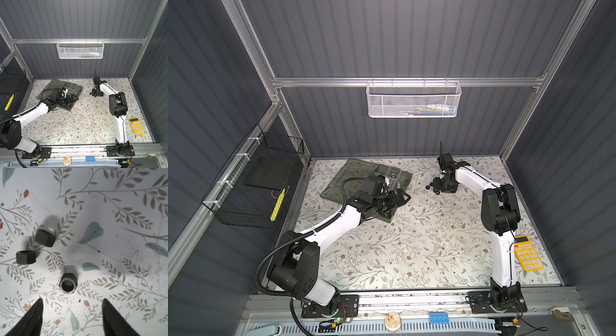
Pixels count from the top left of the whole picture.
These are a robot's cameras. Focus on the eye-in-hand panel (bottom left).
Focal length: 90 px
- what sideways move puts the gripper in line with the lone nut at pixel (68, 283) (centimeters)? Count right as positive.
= -0.4
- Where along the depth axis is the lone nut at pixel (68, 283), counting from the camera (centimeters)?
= 12.4
